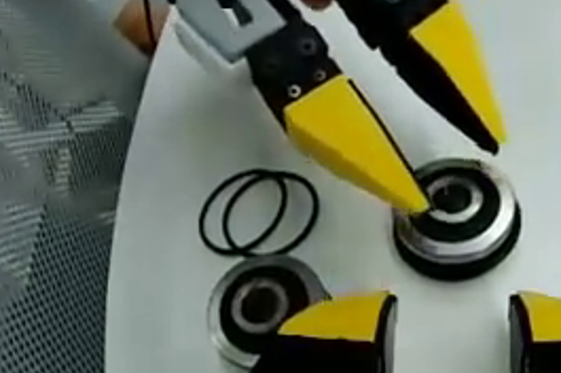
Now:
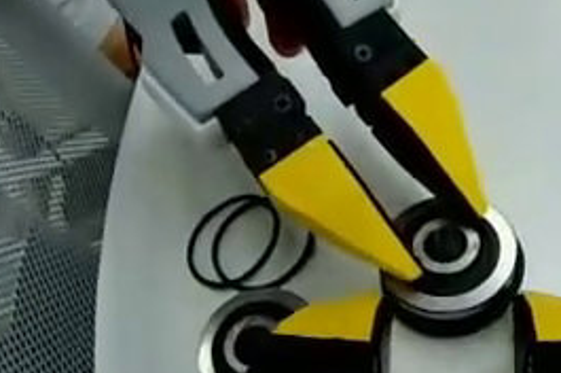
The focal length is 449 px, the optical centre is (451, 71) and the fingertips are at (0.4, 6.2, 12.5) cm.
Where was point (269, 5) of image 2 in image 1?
out of view
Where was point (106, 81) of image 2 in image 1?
[121, 56]
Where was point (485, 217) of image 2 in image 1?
[491, 172]
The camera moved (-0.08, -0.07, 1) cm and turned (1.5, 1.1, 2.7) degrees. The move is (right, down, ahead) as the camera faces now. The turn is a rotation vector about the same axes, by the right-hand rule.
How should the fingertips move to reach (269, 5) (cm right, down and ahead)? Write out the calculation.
Match in image 1: out of view, so can't triangulate
Depth: about 15.5 cm
Right of the camera: about -6.7 cm
Down from the camera: about -2.5 cm
Offset = (right, down, depth) - fingertips = (-6.7, -2.5, 15.5) - (0.4, 6.2, 12.5) = (-7.1, -8.7, 3.0) cm
Between the fingers? no
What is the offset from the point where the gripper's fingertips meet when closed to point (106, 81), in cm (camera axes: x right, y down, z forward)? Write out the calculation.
Match in image 1: (121, 56)
Lens distortion: too large to triangulate
Depth: about 23.8 cm
Right of the camera: about -23.4 cm
Down from the camera: about 0.7 cm
Offset = (right, down, depth) - fingertips = (-23.4, 0.7, 23.8) - (0.4, 6.2, 12.5) = (-23.8, -5.5, 11.3) cm
Between the fingers? no
